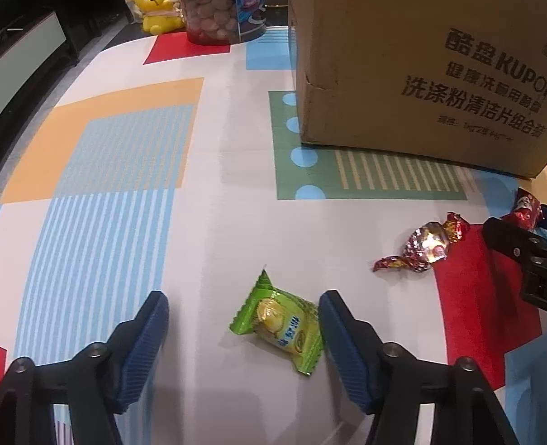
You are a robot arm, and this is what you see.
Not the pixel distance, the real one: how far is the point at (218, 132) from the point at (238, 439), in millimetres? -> 180 millimetres
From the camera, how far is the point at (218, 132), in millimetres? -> 181 millimetres
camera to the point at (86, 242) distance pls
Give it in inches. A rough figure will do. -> 5 inches
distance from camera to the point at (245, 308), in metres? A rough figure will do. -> 0.11 metres
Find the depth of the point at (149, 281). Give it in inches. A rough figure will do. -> 5 inches
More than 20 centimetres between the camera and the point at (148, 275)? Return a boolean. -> false
